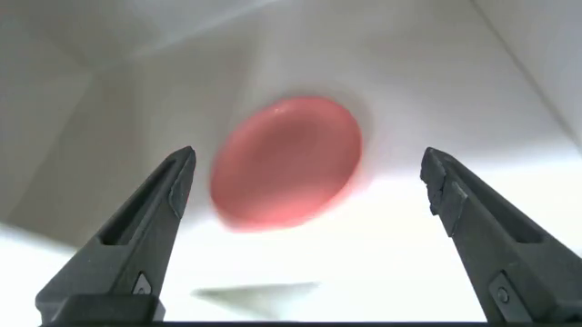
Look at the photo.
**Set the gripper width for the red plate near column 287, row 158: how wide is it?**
16.3 cm.

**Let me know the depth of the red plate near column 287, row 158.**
29.6 cm.

